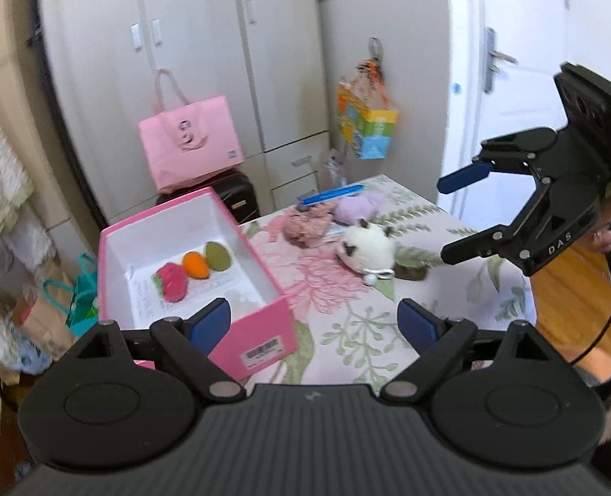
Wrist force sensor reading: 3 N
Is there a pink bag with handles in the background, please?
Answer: Yes, a pink bag with handles stands behind the table.
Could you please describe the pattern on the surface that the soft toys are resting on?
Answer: Flowers and leaves
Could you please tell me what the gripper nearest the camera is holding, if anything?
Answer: Nothing; it is empty
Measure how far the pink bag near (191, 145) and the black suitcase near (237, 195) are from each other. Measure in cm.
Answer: Roughly 23.4 cm
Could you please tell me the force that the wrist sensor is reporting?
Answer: 3 N
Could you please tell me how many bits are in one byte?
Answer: Eight bits
